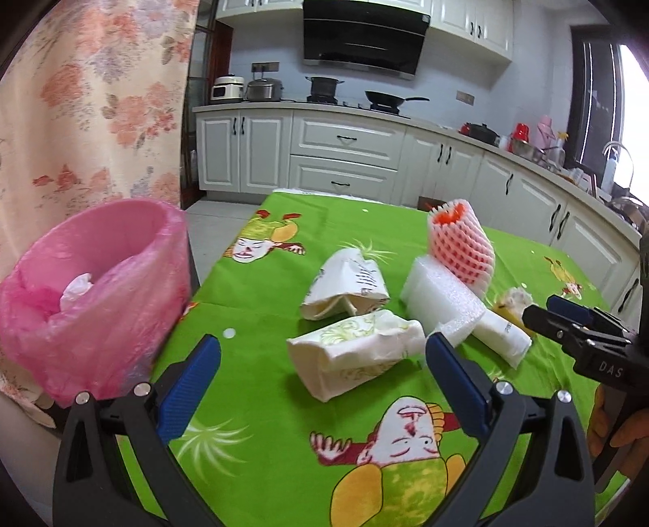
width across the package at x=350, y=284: 71 millimeters
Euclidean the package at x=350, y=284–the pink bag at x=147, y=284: 160 millimeters
